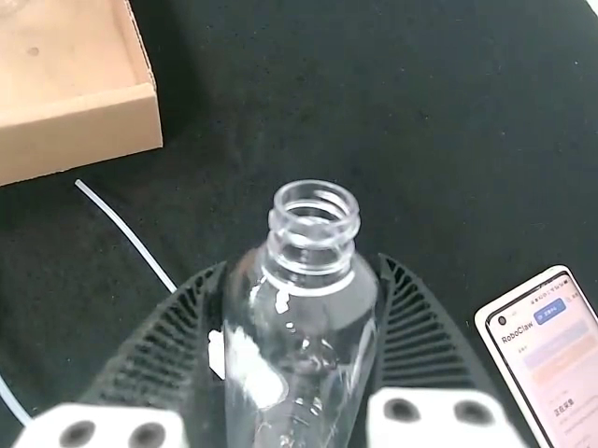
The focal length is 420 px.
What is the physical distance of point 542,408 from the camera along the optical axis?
0.23 m

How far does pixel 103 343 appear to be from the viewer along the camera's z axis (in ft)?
0.65

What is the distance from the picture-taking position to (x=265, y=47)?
0.26 metres

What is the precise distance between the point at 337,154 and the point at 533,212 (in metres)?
0.13

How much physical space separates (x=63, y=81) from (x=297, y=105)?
0.416 feet

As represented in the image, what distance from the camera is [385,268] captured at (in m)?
0.12

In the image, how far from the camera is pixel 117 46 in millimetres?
234

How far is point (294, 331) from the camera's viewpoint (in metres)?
0.11

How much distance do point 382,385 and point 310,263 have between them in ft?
0.11

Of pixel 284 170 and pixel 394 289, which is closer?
pixel 394 289

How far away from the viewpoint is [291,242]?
0.10 meters

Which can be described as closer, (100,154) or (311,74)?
(100,154)

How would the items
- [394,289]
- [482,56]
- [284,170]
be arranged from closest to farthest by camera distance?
[394,289], [284,170], [482,56]

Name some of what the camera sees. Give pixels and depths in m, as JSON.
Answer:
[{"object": "phone", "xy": [547, 346], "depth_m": 0.239}, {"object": "open bottle", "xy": [308, 309], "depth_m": 0.107}]

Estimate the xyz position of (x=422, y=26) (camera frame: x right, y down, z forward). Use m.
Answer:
(0.088, -0.132, 0.293)

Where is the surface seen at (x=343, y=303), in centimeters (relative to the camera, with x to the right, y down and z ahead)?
(1.3, 2.2, 10.8)

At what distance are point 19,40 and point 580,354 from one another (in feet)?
1.16

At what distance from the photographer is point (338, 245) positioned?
0.10 m
